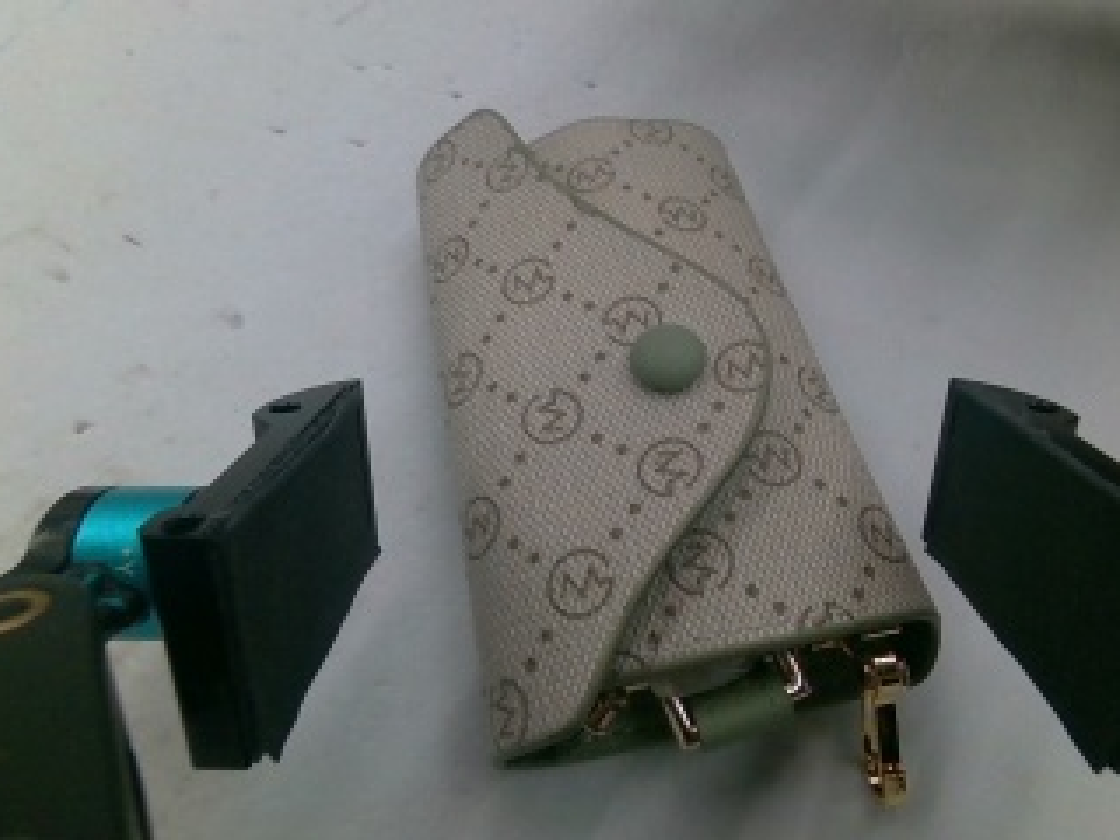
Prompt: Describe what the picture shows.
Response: A patterned beige pouch with a green snap button and gold-coloured metal clips lies on a pale surface between two dark gripper jaws.

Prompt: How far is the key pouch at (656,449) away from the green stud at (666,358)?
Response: 1.3 cm

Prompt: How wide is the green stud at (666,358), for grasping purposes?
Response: 1.0 cm

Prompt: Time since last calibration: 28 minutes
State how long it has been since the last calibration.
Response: It has been 28 minutes since the last calibration.

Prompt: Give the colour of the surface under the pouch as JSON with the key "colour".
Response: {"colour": "white"}

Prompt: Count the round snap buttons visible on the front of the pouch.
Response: One button

